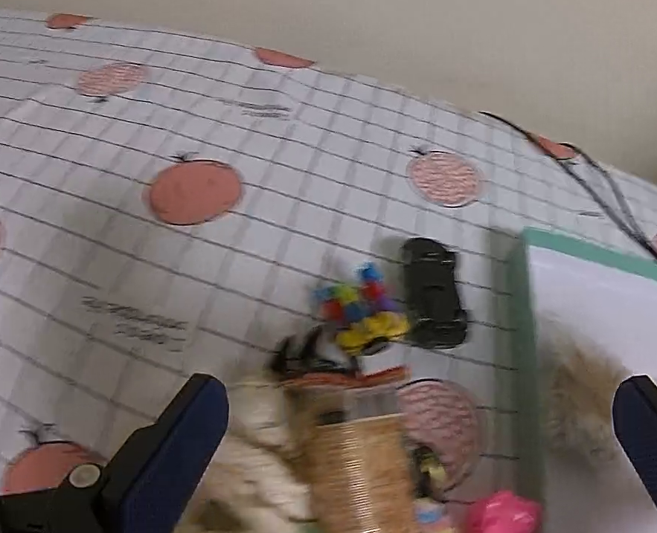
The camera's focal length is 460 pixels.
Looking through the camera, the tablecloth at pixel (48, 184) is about 28.7 centimetres away.
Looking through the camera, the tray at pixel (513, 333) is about 27.0 centimetres away.
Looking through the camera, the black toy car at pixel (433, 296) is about 25.2 centimetres away.
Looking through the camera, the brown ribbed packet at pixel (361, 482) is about 16.1 centimetres away.
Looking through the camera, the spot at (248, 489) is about 16.3 centimetres away.
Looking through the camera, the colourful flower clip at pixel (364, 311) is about 22.9 centimetres away.
